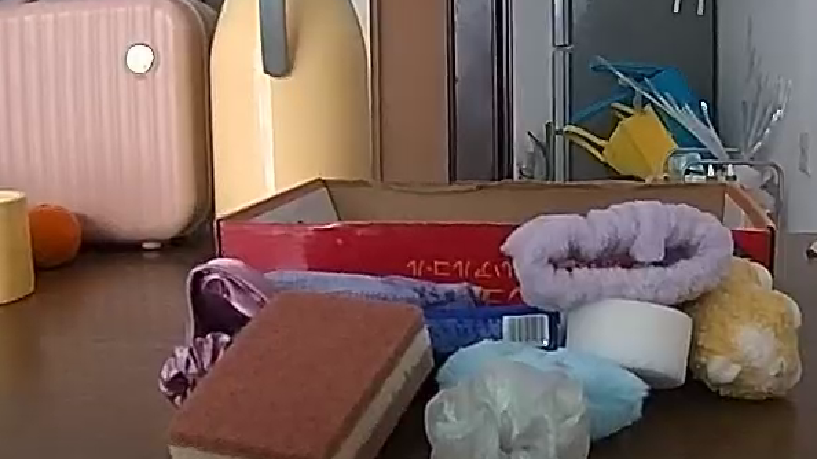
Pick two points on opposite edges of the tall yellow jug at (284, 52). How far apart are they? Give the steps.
True span ≈ 13.4 cm
Edge pixels: (211, 56), (367, 48)
Apparent span = √((367 − 211)² + (56 − 48)²) = 156 px
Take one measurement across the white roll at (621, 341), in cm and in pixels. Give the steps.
True span ≈ 5.7 cm
Edge pixels: (566, 334), (689, 350)
Apparent span = √((689 − 566)² + (350 − 334)²) = 124 px
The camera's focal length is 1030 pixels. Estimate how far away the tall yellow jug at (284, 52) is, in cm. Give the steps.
Depth = focal length × true span / apparent span = 1030 × 13.4 / 156 = 88.5 cm
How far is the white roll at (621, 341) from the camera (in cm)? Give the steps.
Depth = focal length × true span / apparent span = 1030 × 5.7 / 124 = 47.3 cm
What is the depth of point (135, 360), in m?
0.568
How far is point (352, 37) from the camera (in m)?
0.849
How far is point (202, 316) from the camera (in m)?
0.465
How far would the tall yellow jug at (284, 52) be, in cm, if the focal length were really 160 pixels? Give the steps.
Depth = focal length × true span / apparent span = 160 × 13.4 / 156 = 13.7 cm
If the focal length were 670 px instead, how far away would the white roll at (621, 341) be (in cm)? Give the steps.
Depth = focal length × true span / apparent span = 670 × 5.7 / 124 = 30.8 cm
